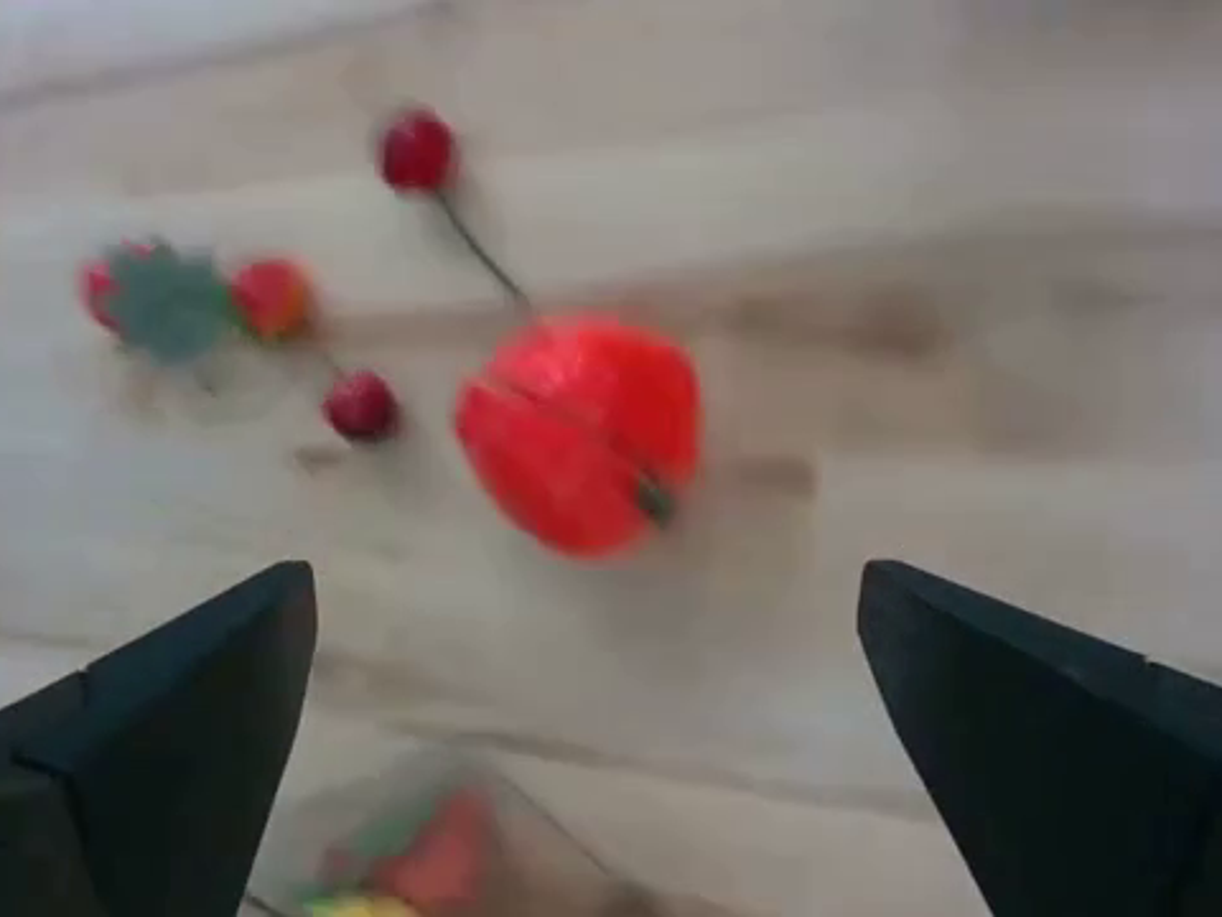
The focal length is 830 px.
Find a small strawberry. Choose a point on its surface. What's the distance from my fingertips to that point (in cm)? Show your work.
Where the fingertips would meet: at (614, 594), depth ≈ 10.9 cm
Small strawberry: at (276, 299), depth ≈ 26.3 cm
Ahead = object depth - fingertip depth = 26.3 - 10.9 = 15.4 cm
Right of the fingertips ≈ -9.2 cm
Down from the fingertips ≈ -6.7 cm
Distance = √(ahead² + right² + down²) = √(15.4² + (-9.2)² + (-6.7)²) = 19.1 cm
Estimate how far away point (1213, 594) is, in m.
0.185
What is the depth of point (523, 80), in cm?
24.9
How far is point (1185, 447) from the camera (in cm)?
18.8
